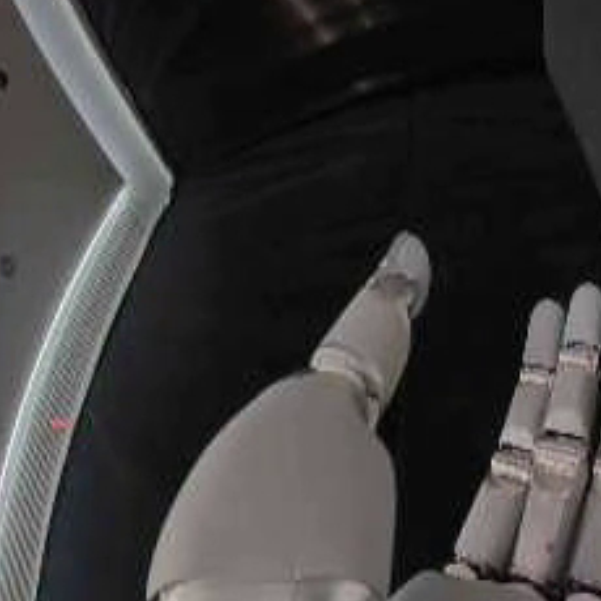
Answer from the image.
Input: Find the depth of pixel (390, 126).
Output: 1.470 metres
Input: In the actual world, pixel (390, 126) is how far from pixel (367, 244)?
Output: 0.546 metres
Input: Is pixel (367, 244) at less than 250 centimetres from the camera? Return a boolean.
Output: true
